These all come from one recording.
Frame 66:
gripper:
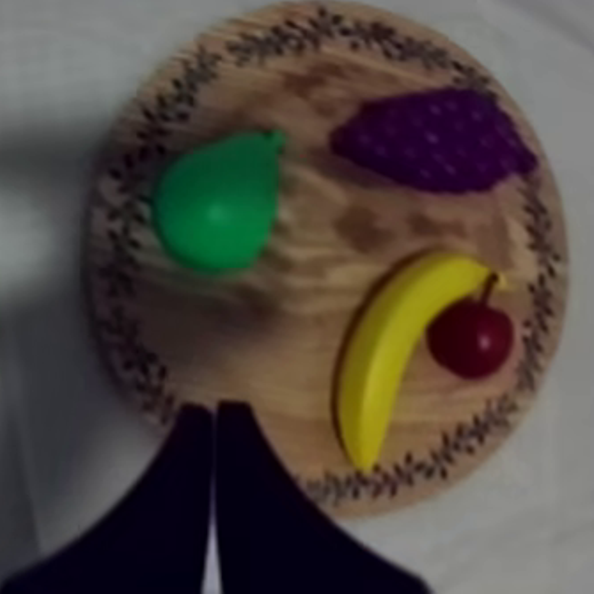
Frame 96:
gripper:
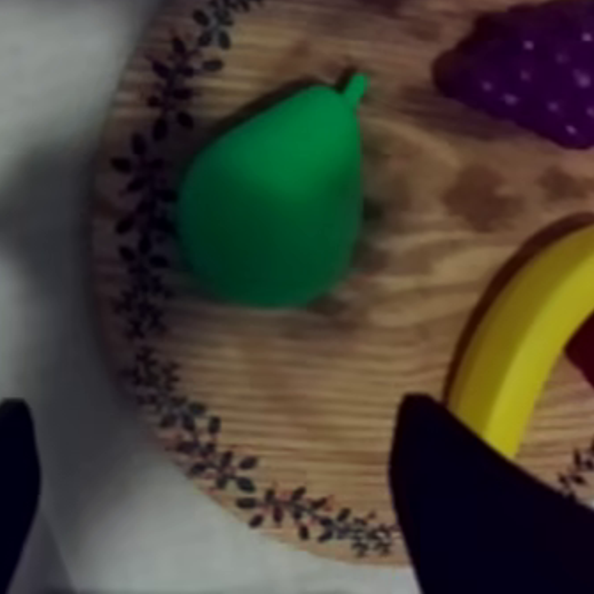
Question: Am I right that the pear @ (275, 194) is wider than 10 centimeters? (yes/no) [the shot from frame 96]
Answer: No

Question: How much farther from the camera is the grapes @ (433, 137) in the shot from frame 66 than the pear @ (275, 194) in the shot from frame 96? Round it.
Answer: 15 centimeters

